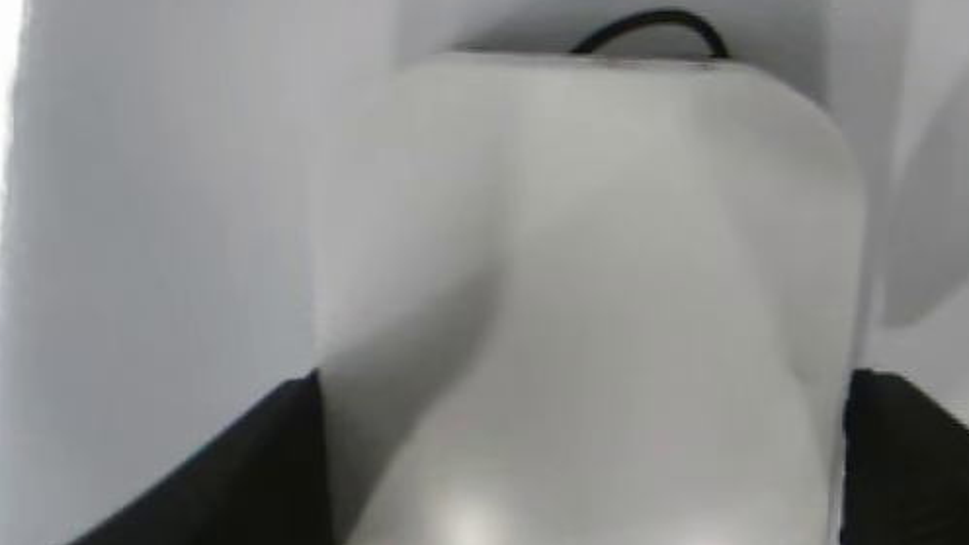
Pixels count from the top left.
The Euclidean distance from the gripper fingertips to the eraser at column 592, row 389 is 13 mm.
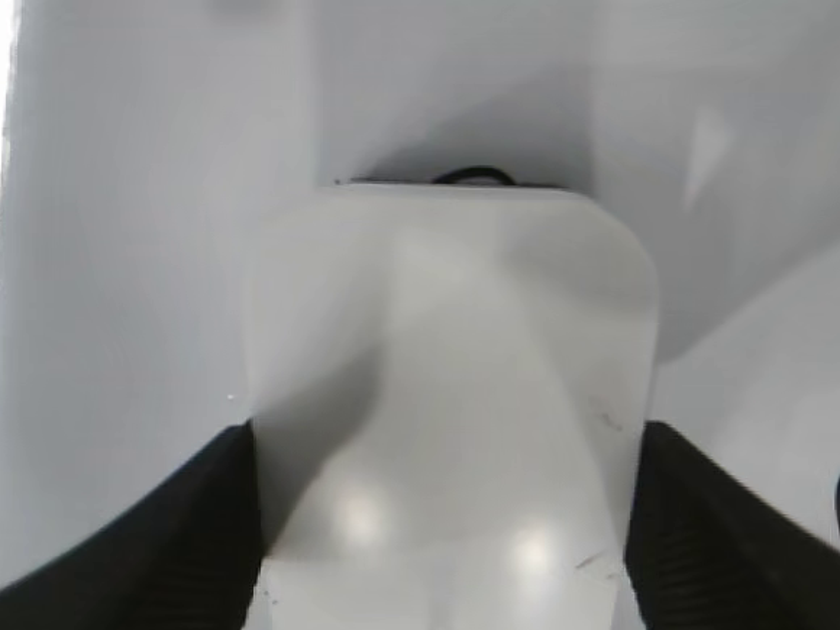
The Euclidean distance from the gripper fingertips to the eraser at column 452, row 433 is 15 mm.
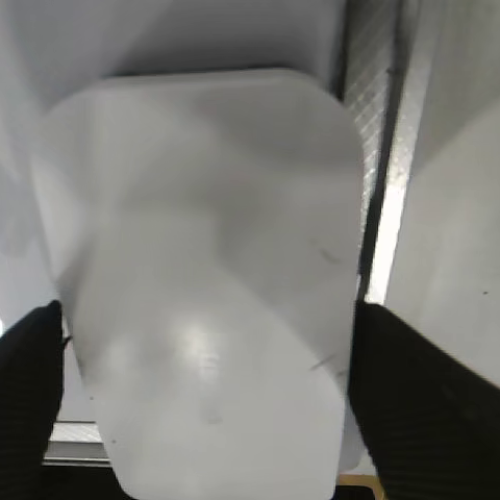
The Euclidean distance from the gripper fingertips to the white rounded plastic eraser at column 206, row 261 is 23 mm.
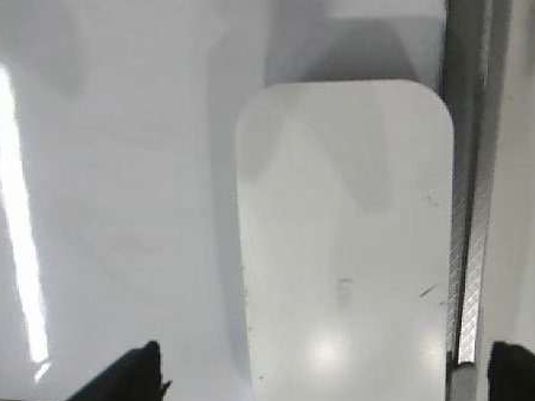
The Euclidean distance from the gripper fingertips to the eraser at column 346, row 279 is 57 mm.
